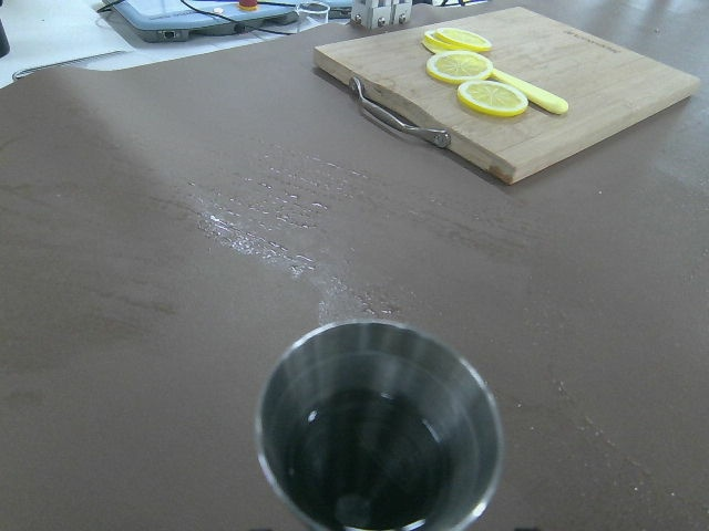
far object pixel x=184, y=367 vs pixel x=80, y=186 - pixel x=80, y=186
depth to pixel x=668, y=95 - 49.3 centimeters
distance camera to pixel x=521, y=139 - 39.0 centimeters
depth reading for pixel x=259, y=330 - 25.5 centimeters
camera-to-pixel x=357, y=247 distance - 30.7 centimeters
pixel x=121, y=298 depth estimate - 26.0 centimeters
